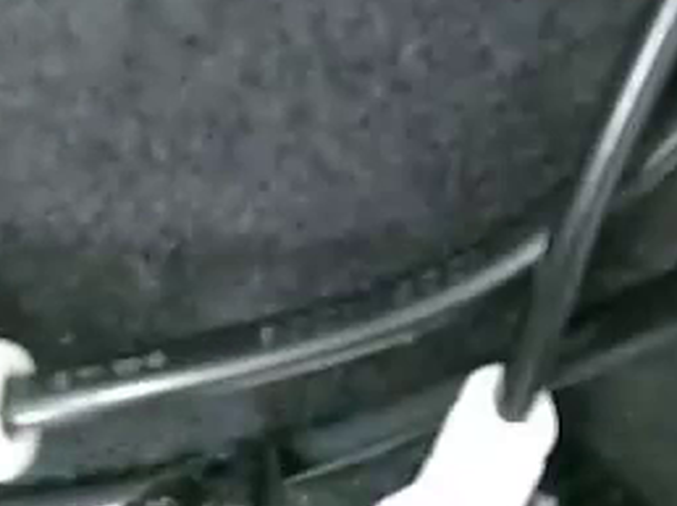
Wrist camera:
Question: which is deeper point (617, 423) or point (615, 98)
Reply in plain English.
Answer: Point (617, 423) is further.

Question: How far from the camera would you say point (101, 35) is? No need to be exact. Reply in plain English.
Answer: The camera is 9 centimeters from point (101, 35).

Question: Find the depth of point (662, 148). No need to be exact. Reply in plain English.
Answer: Somewhere near 9 centimeters.

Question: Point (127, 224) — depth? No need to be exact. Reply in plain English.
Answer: I'd estimate 10 centimeters.

